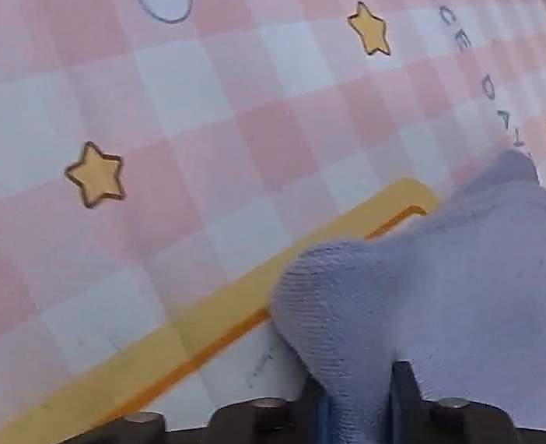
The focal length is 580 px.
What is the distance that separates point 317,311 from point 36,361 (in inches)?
2.87

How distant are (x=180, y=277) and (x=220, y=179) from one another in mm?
31

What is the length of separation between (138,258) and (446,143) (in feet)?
0.527

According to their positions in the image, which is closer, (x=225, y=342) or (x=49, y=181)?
(x=49, y=181)

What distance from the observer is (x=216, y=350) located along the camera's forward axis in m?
0.148

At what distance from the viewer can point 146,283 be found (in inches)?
5.49

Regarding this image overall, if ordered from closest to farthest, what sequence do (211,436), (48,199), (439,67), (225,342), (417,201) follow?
1. (211,436)
2. (48,199)
3. (225,342)
4. (417,201)
5. (439,67)

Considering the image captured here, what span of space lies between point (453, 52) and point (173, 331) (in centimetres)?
21.1

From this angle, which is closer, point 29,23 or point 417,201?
point 29,23

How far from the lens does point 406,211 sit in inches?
8.52

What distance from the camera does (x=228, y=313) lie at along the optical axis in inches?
6.04

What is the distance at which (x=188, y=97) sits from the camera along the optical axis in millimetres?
161

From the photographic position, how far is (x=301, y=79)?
0.195 meters

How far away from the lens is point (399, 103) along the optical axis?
0.758 feet

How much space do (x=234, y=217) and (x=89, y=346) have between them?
56 mm

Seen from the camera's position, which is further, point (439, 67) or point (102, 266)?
point (439, 67)

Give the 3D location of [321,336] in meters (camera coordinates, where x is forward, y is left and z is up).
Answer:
(0.148, -0.012, -0.029)

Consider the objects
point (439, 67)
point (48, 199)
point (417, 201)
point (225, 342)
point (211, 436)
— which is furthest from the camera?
point (439, 67)

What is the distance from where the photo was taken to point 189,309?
0.146 metres

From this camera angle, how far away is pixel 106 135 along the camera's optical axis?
141 millimetres

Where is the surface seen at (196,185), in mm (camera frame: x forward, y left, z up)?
(156, 21, 10)

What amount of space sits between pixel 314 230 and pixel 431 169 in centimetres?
7.9

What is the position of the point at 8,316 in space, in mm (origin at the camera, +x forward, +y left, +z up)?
(115, 57, -20)
